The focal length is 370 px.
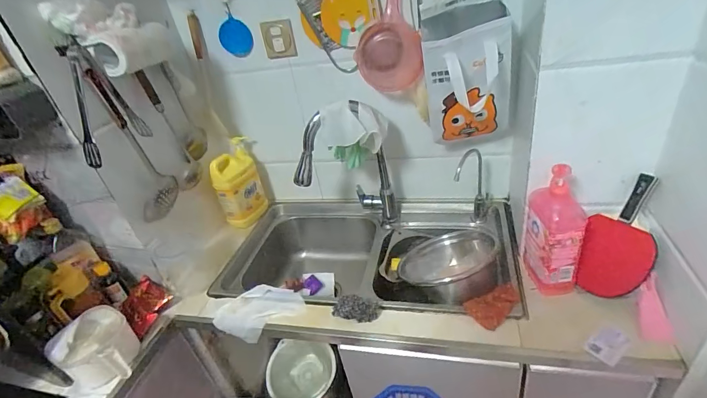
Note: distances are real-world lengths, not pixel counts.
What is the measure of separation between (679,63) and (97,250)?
4.292ft

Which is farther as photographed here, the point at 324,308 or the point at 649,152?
the point at 324,308

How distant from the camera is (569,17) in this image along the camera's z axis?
0.697 m

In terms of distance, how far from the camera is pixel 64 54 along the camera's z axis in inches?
28.20

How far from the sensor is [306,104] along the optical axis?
1068 mm

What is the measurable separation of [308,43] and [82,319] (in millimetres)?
826

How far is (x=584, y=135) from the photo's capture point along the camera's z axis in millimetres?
721

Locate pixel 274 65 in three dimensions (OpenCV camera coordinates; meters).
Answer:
(-0.220, -0.373, 1.027)

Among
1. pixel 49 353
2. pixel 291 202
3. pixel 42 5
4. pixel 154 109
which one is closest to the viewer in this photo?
pixel 42 5

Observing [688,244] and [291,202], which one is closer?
[688,244]

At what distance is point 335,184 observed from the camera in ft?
4.074

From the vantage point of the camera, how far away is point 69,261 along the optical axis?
882 millimetres

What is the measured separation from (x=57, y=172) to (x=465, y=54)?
95.1 cm

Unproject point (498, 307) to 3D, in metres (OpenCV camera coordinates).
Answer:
(0.297, 0.221, 0.752)

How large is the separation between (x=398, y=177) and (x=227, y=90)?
1.956 feet

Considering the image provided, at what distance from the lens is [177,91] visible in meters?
0.996

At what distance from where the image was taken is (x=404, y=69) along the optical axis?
0.877 m

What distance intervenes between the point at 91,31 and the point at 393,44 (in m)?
0.628

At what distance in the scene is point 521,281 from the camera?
82.3cm

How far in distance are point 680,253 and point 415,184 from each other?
675 mm

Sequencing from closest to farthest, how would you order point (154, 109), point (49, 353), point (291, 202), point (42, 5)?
point (42, 5), point (49, 353), point (154, 109), point (291, 202)

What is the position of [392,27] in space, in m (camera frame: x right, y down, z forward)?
(0.092, -0.405, 0.869)

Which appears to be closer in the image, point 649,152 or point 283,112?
point 649,152
